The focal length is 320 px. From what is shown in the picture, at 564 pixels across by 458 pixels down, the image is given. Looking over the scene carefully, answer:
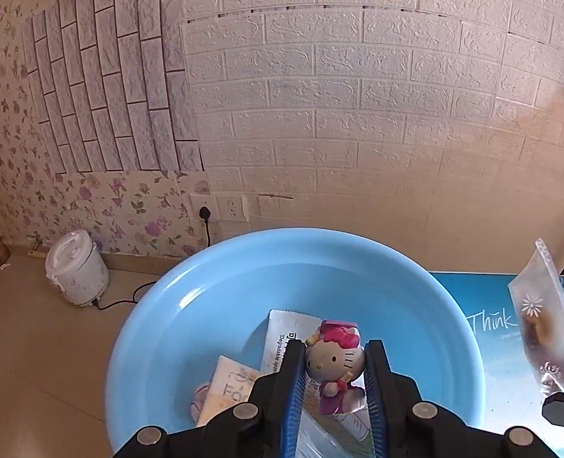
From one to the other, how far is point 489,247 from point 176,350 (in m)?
0.882

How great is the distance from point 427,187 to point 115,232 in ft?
3.541

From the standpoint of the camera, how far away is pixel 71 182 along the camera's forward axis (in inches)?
39.58

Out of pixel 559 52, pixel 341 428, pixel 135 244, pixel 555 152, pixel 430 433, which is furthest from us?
pixel 135 244

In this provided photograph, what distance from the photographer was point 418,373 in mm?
213

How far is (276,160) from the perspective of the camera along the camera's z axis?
79.7 cm

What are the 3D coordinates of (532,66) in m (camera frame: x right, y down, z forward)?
(0.512, -0.381, 0.470)

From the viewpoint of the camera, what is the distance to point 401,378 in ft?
0.283

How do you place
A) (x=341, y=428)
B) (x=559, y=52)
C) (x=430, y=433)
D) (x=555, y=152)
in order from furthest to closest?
(x=555, y=152), (x=559, y=52), (x=341, y=428), (x=430, y=433)

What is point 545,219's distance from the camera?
678 mm

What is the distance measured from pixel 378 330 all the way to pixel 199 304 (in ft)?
0.528

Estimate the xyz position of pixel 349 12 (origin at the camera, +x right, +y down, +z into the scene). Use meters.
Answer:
(0.114, -0.445, 0.534)

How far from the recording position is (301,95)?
67.7 centimetres

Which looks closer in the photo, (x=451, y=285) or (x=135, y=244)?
(x=451, y=285)

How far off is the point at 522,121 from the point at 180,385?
31.69 inches

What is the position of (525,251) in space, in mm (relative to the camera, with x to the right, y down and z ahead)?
(725, 49, 760)

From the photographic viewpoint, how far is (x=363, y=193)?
0.796m

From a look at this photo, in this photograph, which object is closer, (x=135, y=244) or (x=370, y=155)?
(x=370, y=155)

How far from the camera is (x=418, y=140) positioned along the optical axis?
672mm

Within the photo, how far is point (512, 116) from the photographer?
559mm

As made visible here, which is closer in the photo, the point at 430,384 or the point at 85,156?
the point at 430,384

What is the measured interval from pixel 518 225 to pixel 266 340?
80.7 centimetres

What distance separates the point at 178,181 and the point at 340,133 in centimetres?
48.3
